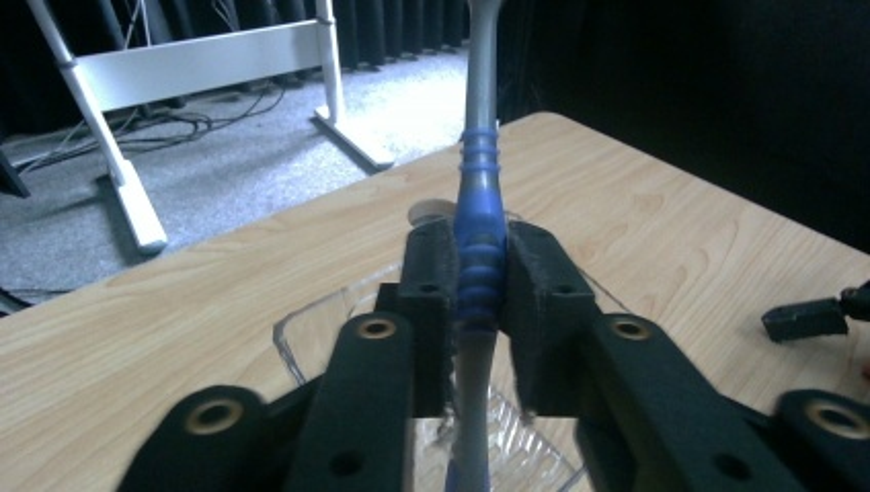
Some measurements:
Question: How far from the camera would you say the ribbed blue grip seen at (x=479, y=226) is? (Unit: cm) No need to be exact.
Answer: 10 centimetres.

